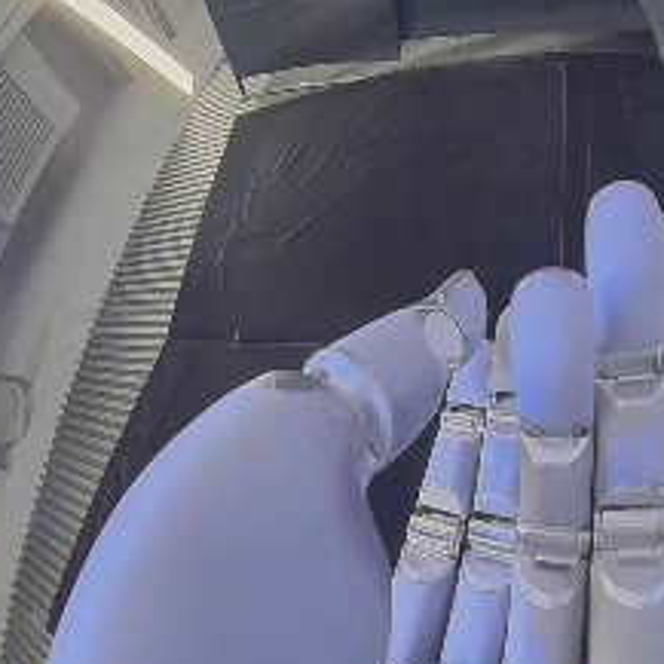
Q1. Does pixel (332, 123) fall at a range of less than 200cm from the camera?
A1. yes

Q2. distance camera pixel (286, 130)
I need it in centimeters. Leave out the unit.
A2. 138.8

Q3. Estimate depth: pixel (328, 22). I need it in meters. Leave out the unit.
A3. 1.144

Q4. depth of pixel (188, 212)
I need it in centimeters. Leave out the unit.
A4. 151.5

